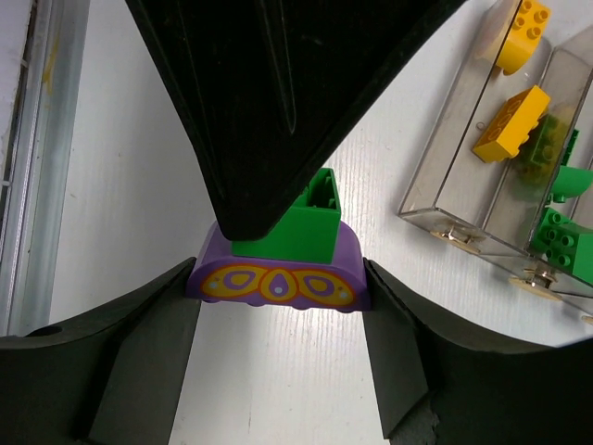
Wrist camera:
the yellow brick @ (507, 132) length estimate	72 millimetres.
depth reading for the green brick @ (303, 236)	109 millimetres.
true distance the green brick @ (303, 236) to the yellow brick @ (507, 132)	268 millimetres.
